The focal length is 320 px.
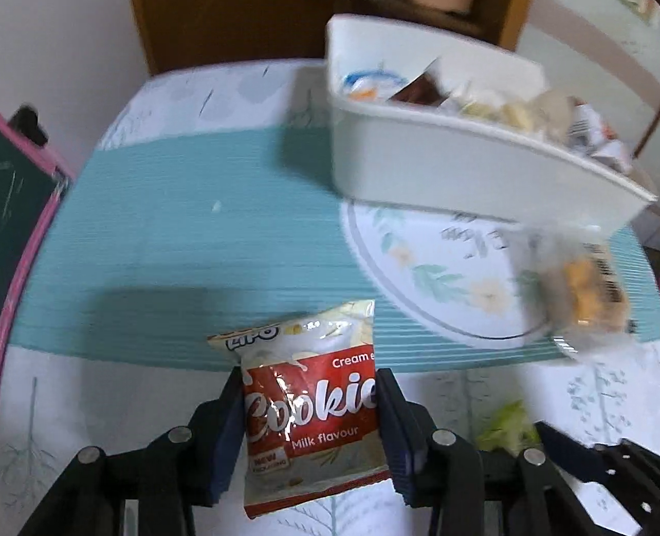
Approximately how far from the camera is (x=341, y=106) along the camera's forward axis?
0.15m

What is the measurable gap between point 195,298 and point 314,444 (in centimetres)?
12.2

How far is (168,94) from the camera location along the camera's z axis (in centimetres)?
32.3

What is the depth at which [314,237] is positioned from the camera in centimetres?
20.9

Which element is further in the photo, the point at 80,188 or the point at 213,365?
the point at 80,188

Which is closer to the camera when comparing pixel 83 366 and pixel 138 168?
pixel 83 366

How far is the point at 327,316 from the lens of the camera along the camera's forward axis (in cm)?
11.1

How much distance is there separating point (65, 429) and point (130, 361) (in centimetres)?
7.0

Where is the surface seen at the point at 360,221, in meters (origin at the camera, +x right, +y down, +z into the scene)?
(0.021, -0.033, 0.218)

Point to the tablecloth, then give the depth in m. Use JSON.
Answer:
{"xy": [186, 237], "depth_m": 0.204}

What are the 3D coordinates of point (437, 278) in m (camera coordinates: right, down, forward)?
(0.070, 0.006, 0.198)

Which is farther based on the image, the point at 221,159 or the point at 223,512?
the point at 221,159

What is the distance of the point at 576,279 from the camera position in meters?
0.16

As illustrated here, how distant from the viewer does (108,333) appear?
0.16 metres

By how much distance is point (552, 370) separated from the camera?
168 millimetres

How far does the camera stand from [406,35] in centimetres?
29.2

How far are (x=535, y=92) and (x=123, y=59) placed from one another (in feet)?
4.63

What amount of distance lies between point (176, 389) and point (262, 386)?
0.277ft
